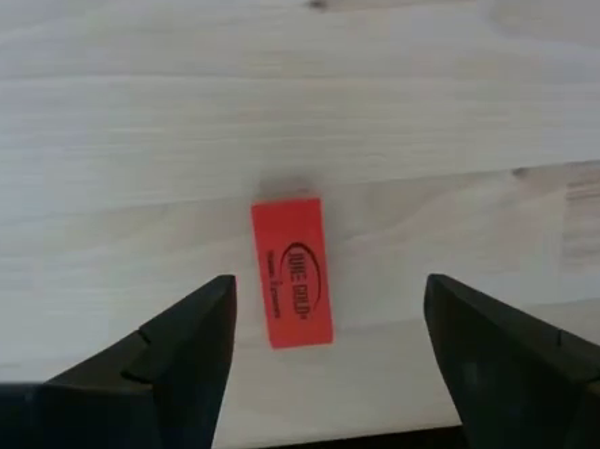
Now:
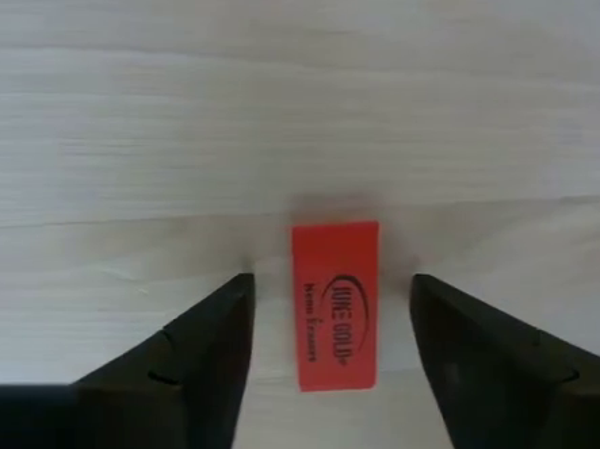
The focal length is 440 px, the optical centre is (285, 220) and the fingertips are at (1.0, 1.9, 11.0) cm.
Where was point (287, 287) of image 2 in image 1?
[252, 258]
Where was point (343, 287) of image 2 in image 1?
[297, 253]
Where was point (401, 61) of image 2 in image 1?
[328, 73]
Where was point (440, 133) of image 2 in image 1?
[363, 126]
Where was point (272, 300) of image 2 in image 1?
[241, 270]
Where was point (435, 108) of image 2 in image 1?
[357, 108]
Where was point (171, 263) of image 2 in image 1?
[155, 242]
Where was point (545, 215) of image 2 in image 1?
[457, 188]
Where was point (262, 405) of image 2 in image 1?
[241, 362]
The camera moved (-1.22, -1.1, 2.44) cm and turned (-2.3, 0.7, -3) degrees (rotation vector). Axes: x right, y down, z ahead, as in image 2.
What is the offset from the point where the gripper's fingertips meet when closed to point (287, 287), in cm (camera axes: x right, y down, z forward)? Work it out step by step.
Same point in image 1: (252, 258)
Lens distortion: small
Corrected for the turn = (252, 258) rotated by (2.3, -0.7, 3) degrees = (245, 238)
Parallax in y = 238 - 287 = -49 px
Pixels from centre = 238 - 220 = 18 px
Depth = (focal length * move down - pixels from centre * move ahead) / parallax = (440 * (-1.1) - 18 * 2.44) / (-49) = (-484 - 43.92) / (-49) = -527.92 / (-49) = 10.8 cm
Right of the camera = (x - centre x) * depth / focal length = (287 - 285) * 10.8 / 440 = 0.0 cm
Down from the camera = (y - centre y) * depth / focal length = (287 - 220) * 10.8 / 440 = 1.6 cm
Offset = (right, down, depth) - fingertips = (0.0, 1.6, 10.8) - (1.0, 1.9, 11.0) = (-1.0, -0.3, -0.2) cm
Between the fingers? yes
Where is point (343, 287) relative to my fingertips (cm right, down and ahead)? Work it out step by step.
Same point in image 1: (297, 253)
Lens distortion: small
Corrected for the turn = (297, 253) rotated by (2.3, -0.7, 3) degrees = (290, 236)
Parallax in x = 290 - 343 = -53 px
Pixels from centre = 290 - 285 = 5 px
Depth = (focal length * move right - pixels from centre * move ahead) / parallax = (440 * (-1.22) - 5 * 2.44) / (-53) = (-536.8 - 12.2) / (-53) = -549 / (-53) = 10.4 cm
Right of the camera = (x - centre x) * depth / focal length = (343 - 285) * 10.4 / 440 = 1.4 cm
Down from the camera = (y - centre y) * depth / focal length = (287 - 220) * 10.4 / 440 = 1.6 cm
Offset = (right, down, depth) - fingertips = (1.4, 1.6, 10.4) - (1.0, 1.9, 11.0) = (0.4, -0.3, -0.6) cm
Between the fingers? yes
